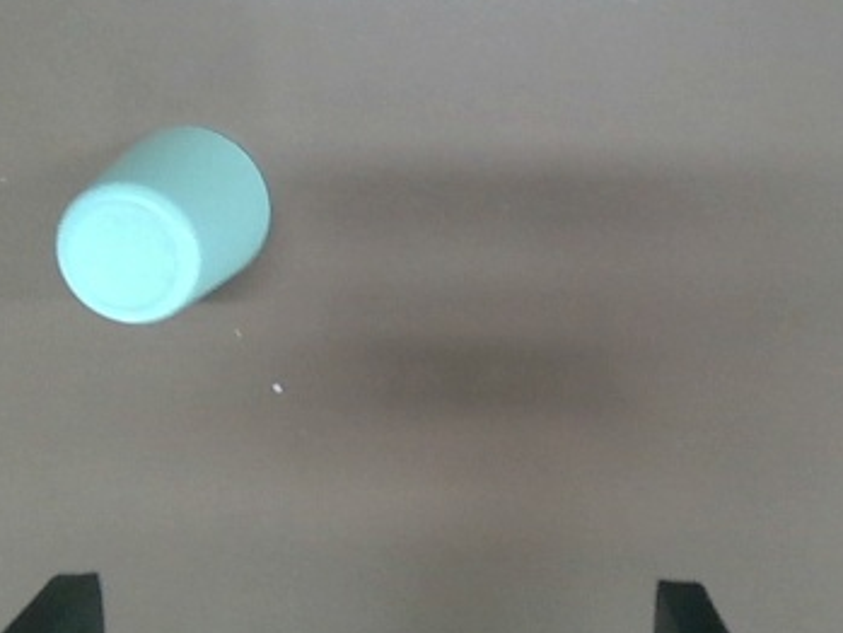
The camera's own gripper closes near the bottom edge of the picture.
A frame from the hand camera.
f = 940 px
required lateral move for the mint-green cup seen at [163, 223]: Left.
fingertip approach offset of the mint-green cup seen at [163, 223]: 195mm.
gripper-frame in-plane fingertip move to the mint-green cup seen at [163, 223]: Left: 95mm, up: 52mm.
